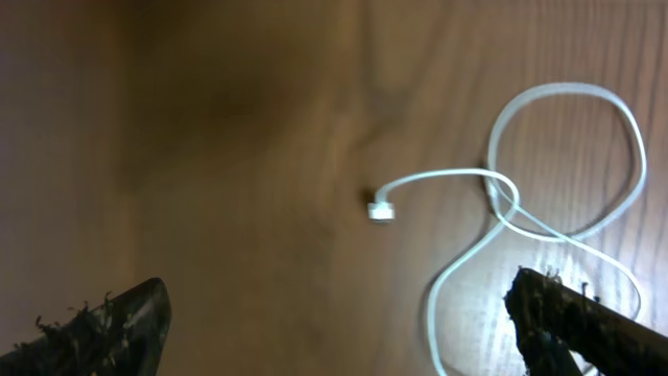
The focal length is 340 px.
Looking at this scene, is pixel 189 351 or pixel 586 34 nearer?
pixel 586 34

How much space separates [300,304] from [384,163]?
135mm

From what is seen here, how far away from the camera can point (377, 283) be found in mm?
269

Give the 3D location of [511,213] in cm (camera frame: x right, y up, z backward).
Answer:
(13.4, -2.0, -25.0)

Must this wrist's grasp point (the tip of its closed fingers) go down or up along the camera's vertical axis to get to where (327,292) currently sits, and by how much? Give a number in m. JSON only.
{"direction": "down", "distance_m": 0.052}

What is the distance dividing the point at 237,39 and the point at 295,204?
141 mm

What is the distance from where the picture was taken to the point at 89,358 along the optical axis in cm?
6.6

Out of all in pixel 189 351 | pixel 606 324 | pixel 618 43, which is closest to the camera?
pixel 606 324

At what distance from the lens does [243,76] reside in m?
0.27

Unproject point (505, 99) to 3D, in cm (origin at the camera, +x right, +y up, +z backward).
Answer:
(12.7, 6.3, -24.4)

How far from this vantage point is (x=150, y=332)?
86 millimetres

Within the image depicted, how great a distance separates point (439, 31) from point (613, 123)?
0.451ft

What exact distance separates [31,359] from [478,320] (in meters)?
0.27

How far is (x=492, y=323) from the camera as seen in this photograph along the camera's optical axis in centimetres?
25.8

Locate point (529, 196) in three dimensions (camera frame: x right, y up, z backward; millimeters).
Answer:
(146, -8, -247)

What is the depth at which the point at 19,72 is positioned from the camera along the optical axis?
12.01 inches

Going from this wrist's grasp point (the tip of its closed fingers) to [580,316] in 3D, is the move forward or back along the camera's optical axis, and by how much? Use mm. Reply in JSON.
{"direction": "back", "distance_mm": 26}

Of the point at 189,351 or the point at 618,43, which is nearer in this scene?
the point at 618,43

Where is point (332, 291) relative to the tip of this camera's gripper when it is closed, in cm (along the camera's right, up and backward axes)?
(0.1, -5.1, -18.1)

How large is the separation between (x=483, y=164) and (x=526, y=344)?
0.602ft

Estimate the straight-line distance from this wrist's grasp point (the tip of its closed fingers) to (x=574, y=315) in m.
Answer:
0.06

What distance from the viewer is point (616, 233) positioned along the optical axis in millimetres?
240

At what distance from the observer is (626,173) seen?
0.775 ft

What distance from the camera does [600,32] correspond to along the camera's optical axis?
0.23m

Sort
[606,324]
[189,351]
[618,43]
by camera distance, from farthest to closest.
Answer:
[189,351] → [618,43] → [606,324]

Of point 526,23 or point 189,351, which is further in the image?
point 189,351

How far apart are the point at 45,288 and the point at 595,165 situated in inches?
18.89
